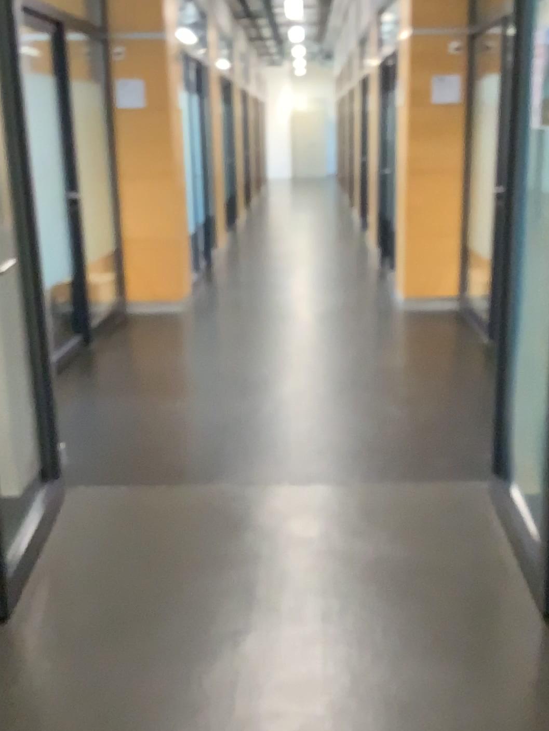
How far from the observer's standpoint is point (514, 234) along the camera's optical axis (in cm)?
297

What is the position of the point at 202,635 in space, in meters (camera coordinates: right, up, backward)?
(-0.21, -0.78, -2.47)

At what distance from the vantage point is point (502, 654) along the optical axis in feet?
7.66

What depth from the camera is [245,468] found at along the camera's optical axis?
3665mm

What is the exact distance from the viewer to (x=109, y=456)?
3.81 m

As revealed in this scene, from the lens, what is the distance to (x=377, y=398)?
4.51 m

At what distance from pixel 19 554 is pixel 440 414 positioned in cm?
223

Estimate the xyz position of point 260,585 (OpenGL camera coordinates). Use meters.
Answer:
(-0.04, -0.71, -2.74)

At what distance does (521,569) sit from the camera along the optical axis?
8.88ft

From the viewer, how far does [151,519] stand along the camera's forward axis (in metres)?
3.20

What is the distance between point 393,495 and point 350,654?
1073 mm

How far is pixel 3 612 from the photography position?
2566mm

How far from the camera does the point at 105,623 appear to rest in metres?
2.54

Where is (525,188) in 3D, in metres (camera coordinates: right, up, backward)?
(0.84, 0.59, -2.78)
